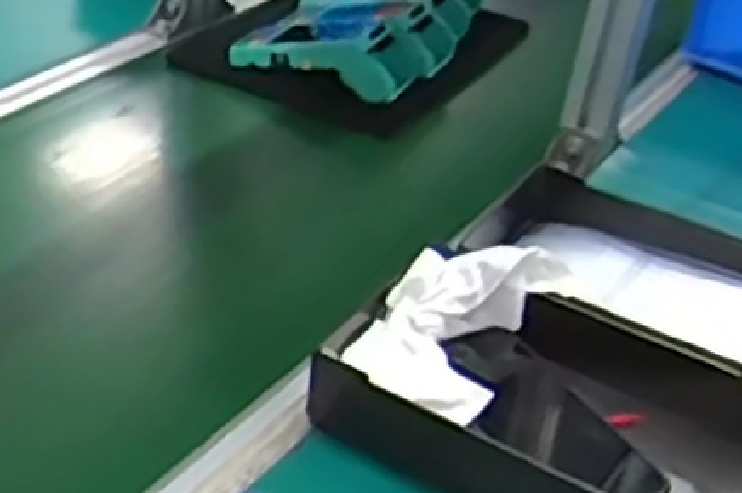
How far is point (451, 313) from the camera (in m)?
0.703
